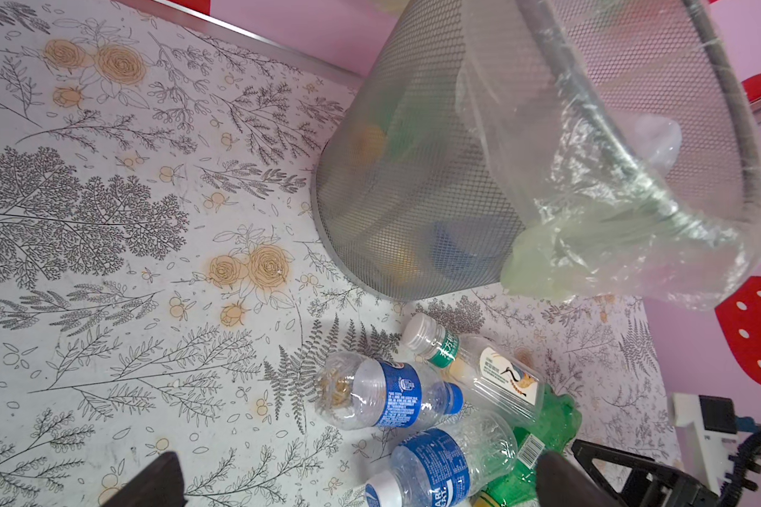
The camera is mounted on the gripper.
To have my jaws aim straight at the green Sprite bottle at pixel (513, 489), which way in my camera view: up or down? Answer: down
I want to know the distance between the gripper fingertips and the Pocari Sweat bottle at pixel (459, 455). Answer: 11.3 inches
Estimate how far from the lens the green Sprite bottle at pixel (513, 489) is. Answer: 15.3 inches
